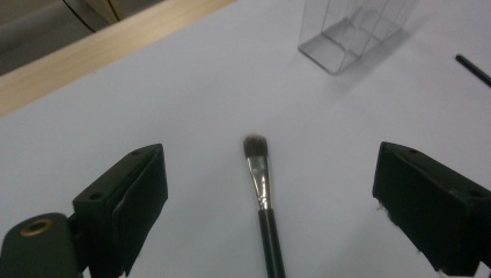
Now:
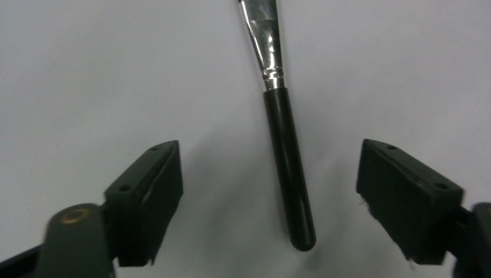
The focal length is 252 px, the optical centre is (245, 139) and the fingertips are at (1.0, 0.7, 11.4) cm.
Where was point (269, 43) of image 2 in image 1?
[262, 181]
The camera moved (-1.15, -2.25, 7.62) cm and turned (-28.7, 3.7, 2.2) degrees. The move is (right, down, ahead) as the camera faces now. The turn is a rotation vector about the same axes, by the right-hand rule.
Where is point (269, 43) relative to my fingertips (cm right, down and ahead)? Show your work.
Same point in image 1: (262, 181)
Lens distortion: small
Without the rotation = (262, 181) rotated by (28.7, -3.7, -2.2) degrees = (245, 51)
Parallax in x = 245 - 269 = -24 px
Pixels from centre = 245 - 245 = 0 px
Depth = (focal length * move right - pixels from centre * move ahead) / parallax = (252 * (-1.15) - 0 * 7.62) / (-24) = (-289.8 - 0) / (-24) = -289.8 / (-24) = 12.1 cm
Right of the camera = (x - centre x) * depth / focal length = (269 - 245) * 12.1 / 252 = 1.2 cm
Down from the camera = (y - centre y) * depth / focal length = (43 - 139) * 12.1 / 252 = -4.6 cm
Offset = (right, down, depth) - fingertips = (1.2, -4.6, 12.1) - (1.0, 0.7, 11.4) = (0.2, -5.3, 0.7) cm
Would the fingertips close on that exact spot? no
